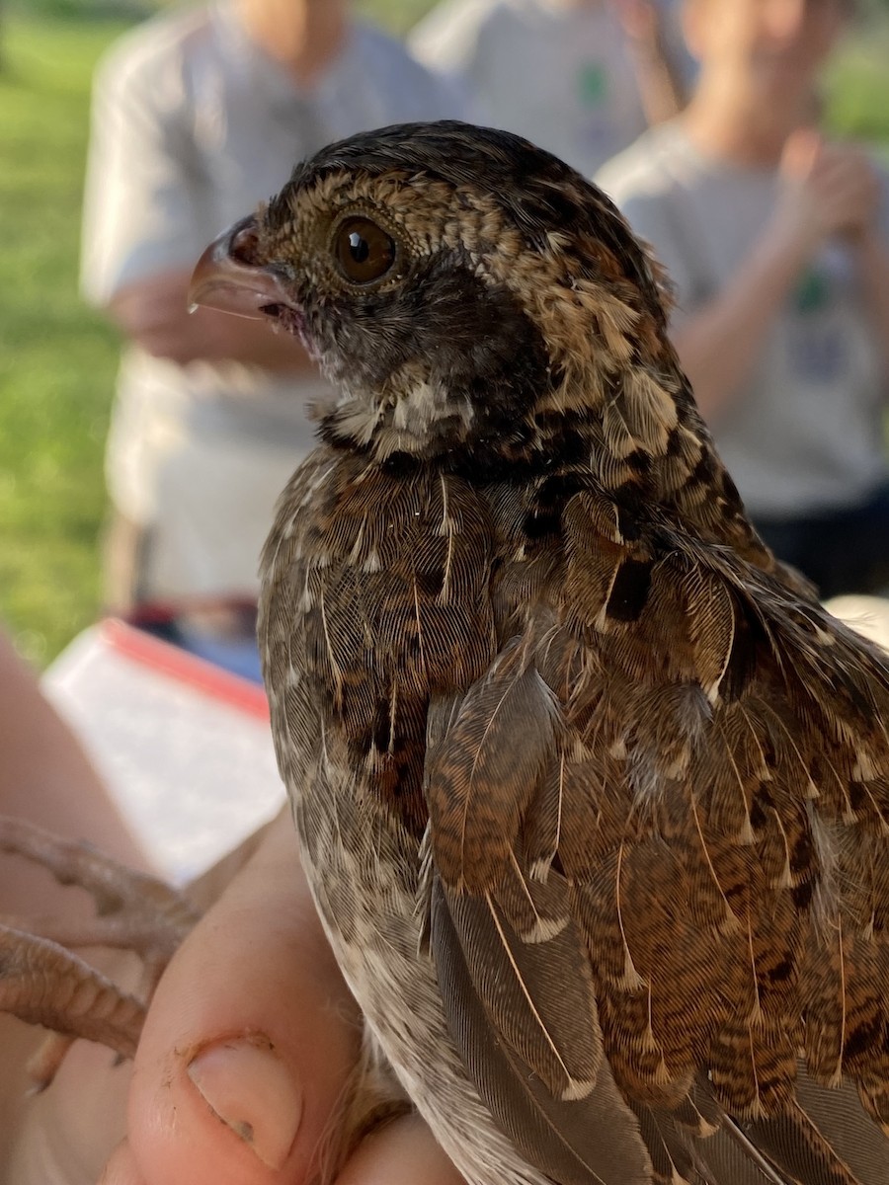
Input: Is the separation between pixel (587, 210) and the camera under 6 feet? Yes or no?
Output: Yes
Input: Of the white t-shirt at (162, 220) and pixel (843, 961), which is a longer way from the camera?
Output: The farther one is the white t-shirt at (162, 220).
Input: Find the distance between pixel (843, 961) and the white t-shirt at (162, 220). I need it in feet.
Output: Around 4.0 feet.
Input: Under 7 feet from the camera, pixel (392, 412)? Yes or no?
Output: Yes
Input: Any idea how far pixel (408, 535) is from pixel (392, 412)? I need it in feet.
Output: Around 0.3 feet.
